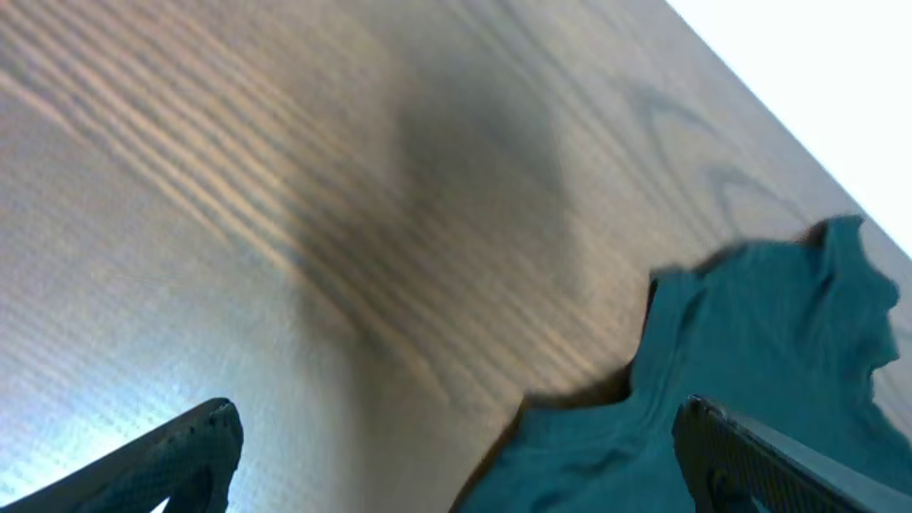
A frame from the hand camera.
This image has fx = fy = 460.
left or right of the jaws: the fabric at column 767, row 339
right

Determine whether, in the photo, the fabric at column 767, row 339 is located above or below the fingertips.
above

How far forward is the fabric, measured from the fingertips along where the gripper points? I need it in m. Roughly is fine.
0.21

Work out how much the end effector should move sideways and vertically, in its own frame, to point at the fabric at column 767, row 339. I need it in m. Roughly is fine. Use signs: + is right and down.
(0.23, 0.14)

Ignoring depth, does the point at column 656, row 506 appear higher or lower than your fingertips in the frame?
lower

